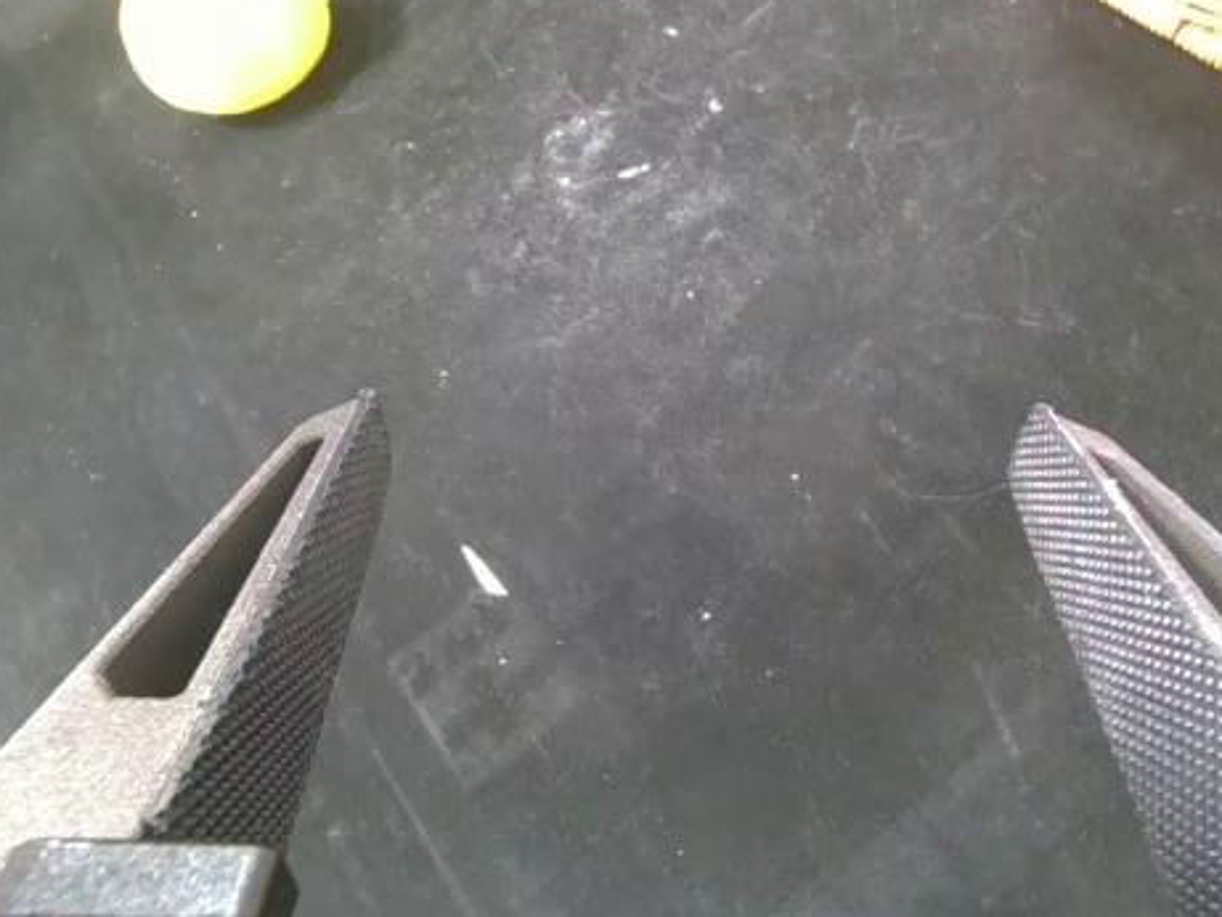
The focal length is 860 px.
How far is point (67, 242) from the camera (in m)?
0.38
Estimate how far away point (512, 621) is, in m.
0.27
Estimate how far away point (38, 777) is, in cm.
7.6
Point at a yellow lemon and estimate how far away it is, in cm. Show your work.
Location: (226, 43)
Edge pixels: (128, 50), (322, 50)
Size in pixels = 322 − 128 = 194 px
Actual size ≈ 7.3 cm
Distance from the camera = focal length × actual size ÷ size in pixels = 860 × 7.3 ÷ 194 = 32.4 cm
